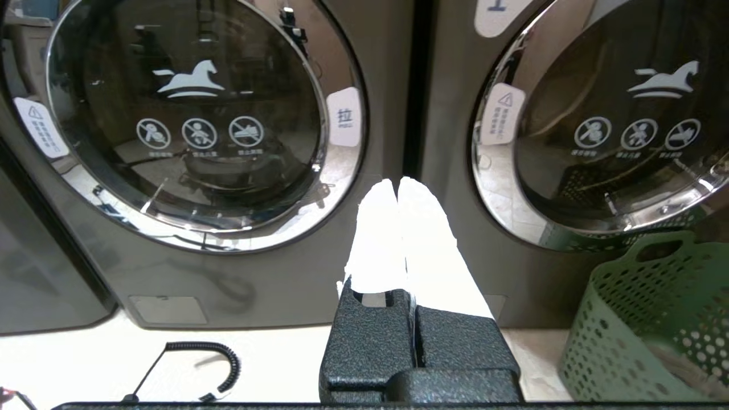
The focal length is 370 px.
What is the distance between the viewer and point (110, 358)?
88.8 cm

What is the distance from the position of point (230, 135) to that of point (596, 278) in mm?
735

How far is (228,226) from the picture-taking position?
2.336 feet

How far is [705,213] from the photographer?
0.699 m

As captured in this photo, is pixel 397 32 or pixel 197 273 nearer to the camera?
pixel 397 32

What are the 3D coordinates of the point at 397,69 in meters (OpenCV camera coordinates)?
(0.047, -0.208, 0.572)

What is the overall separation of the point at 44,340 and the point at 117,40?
32.82 inches

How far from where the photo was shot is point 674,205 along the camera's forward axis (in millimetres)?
684

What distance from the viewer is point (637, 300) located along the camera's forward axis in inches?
32.63

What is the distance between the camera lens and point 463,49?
52.3 cm

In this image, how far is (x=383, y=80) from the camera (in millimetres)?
575

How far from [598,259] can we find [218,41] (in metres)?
0.816

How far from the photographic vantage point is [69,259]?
819 millimetres

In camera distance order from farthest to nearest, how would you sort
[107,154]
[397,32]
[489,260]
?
1. [489,260]
2. [107,154]
3. [397,32]

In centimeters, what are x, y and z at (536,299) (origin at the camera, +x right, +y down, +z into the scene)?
(39.9, 22.3, 86.8)

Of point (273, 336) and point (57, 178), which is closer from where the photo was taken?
point (57, 178)

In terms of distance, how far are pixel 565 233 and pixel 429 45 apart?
44.7cm

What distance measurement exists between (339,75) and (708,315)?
0.957 metres

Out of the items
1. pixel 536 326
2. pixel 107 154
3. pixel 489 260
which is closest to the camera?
pixel 107 154

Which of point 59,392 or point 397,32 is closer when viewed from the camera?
point 397,32

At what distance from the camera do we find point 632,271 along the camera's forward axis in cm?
75.7

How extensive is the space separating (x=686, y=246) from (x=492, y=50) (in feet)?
1.959

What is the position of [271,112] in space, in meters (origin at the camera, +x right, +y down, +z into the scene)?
(-0.154, -0.148, 0.601)
